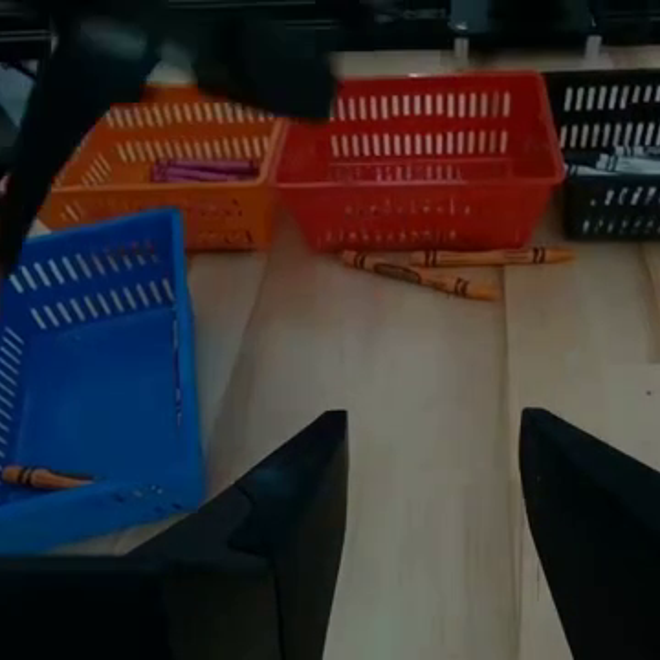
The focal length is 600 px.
Query: Would you need to slide right to line up with the orange basket near (184,125)?
(A) No (B) Yes
Result: (A)
Query: Would you say the red basket near (420,164) is less than 250 mm from the gripper's fingertips?
(A) Yes (B) No
Result: (B)
Query: How far forward until the jaws are level with the orange crayon near (461,286)?
(A) 114 mm (B) 61 mm (C) 214 mm (D) 32 mm
Result: (C)
Query: What distance is the blue basket near (54,391) from the robot's fingertips?
(A) 127 mm (B) 532 mm (C) 260 mm
Result: (C)
